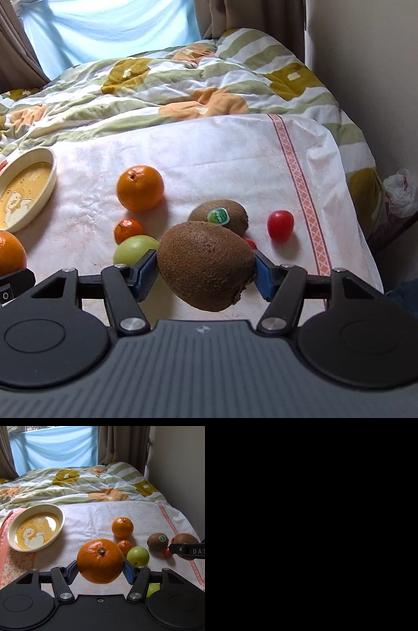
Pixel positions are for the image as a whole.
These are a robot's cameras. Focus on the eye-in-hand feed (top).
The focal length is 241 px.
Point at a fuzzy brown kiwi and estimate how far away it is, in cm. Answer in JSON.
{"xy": [206, 265], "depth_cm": 10.9}
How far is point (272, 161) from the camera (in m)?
0.33
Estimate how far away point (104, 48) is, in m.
1.26
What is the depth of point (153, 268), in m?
0.12
